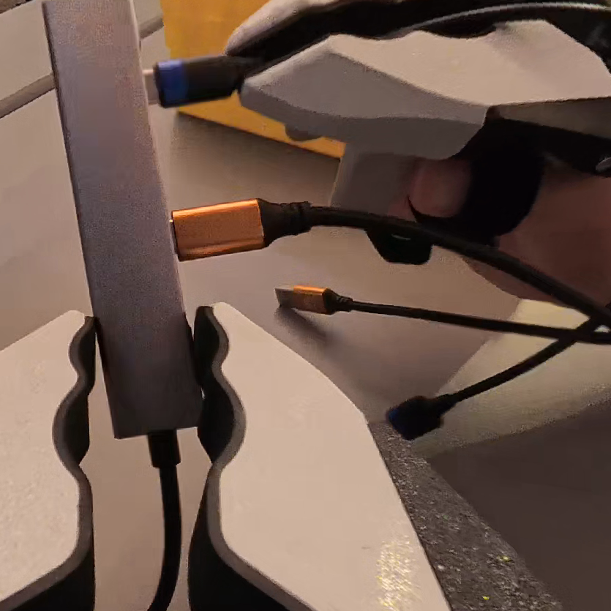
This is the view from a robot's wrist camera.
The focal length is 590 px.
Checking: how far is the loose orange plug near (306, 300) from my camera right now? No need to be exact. It's 12 inches away.
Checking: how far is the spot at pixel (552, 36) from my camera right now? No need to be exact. It's 7 inches away.
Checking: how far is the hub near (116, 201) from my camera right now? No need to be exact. It's 5 inches away.
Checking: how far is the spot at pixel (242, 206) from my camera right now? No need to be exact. It's 5 inches away.
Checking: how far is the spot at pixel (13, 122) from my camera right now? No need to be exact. It's 17 inches away.
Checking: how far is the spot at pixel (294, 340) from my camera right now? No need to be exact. It's 12 inches away.
